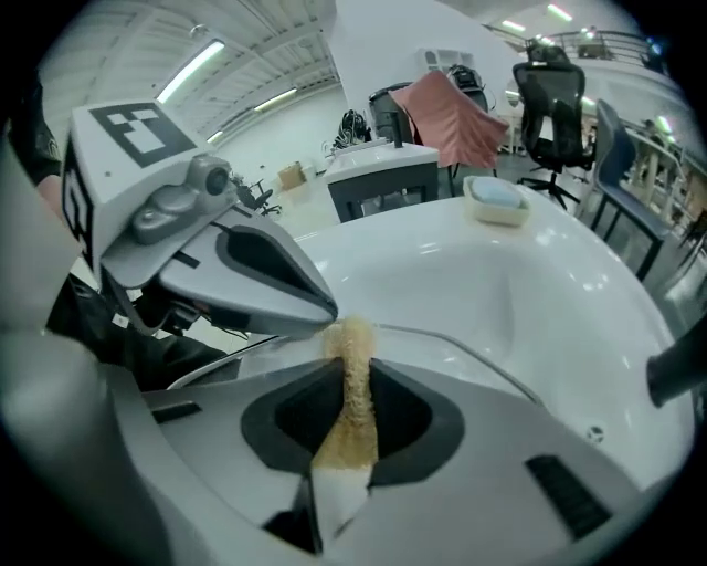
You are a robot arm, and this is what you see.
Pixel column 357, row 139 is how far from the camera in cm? 129.4
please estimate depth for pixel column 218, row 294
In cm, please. 6.8
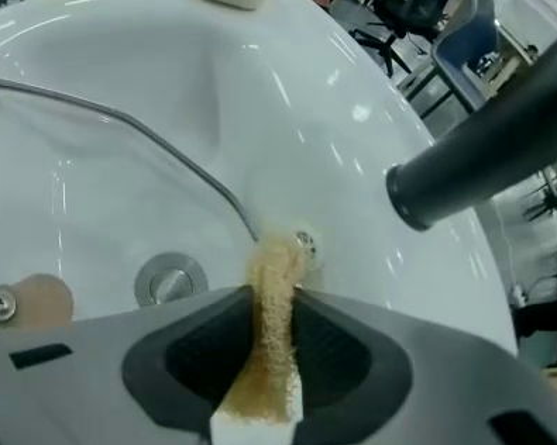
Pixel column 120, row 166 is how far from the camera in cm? 15.7
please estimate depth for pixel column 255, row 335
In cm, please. 10.7
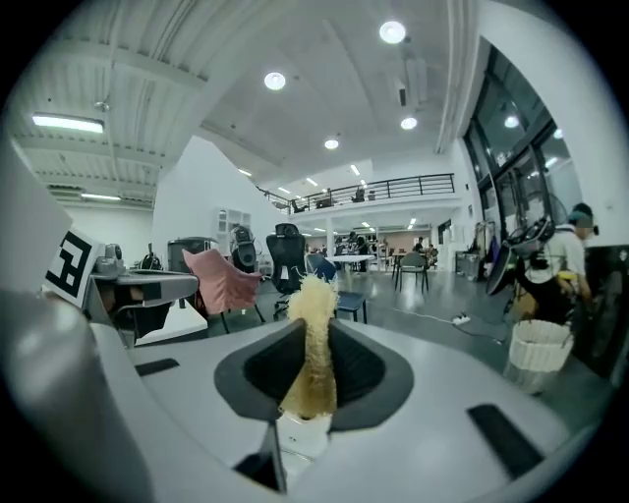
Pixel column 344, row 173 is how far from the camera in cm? 531.9
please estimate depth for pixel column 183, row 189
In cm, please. 215.2
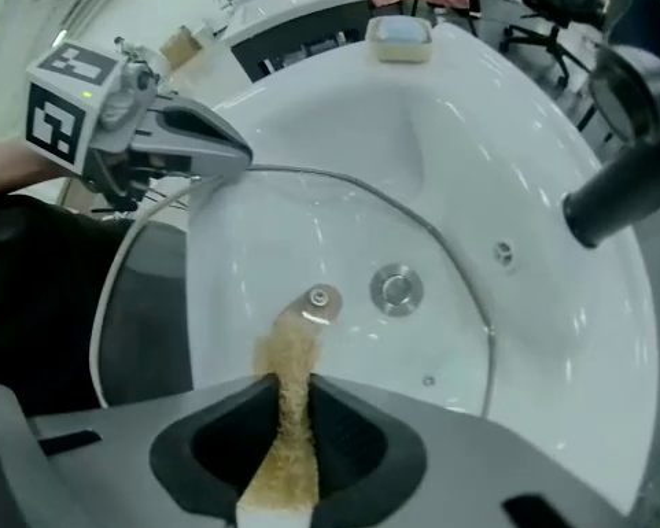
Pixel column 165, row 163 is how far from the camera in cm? 12.7
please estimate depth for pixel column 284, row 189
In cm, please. 23.5
